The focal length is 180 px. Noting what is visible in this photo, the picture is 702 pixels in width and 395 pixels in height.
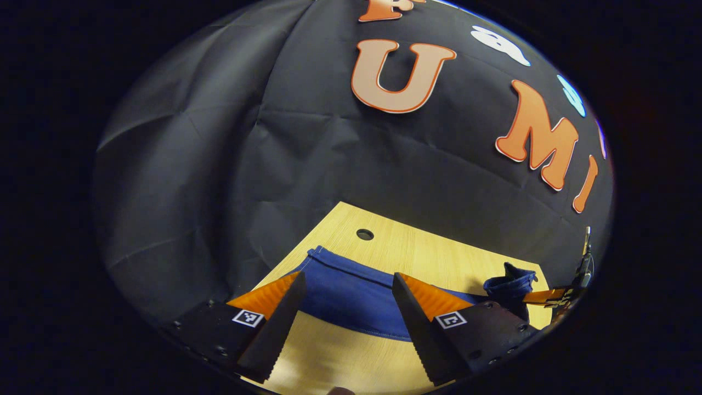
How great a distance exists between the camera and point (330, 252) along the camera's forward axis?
41.6cm

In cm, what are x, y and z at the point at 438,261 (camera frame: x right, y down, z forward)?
(27.5, 20.9, 47.7)

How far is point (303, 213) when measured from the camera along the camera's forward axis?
0.675m

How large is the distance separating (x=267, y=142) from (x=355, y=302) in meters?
0.578

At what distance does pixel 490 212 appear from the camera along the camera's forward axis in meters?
0.472

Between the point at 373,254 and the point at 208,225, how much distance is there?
1.776 ft

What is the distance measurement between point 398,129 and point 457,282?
0.534 metres

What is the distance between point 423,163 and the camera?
1.594ft

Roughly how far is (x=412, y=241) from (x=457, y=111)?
48.2cm

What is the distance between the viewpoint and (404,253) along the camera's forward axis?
489 mm

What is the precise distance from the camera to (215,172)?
1.318 ft

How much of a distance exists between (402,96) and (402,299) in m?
0.499

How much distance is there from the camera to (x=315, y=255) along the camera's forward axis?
38.0 centimetres

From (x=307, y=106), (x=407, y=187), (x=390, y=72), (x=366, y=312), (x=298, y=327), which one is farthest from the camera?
(x=407, y=187)

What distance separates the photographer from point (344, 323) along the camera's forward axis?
24.8cm

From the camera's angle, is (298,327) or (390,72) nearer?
(298,327)

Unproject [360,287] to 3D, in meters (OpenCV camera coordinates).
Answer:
(0.018, 0.202, 0.330)

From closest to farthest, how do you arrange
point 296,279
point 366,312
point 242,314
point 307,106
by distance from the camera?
point 242,314
point 296,279
point 366,312
point 307,106

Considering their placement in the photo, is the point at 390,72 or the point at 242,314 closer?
the point at 242,314

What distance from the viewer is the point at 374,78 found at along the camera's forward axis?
1.186 feet

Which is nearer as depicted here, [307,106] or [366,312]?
[366,312]

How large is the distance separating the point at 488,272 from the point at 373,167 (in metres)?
0.606

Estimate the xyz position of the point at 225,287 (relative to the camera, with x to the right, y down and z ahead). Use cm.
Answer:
(-62.0, 47.3, 59.8)
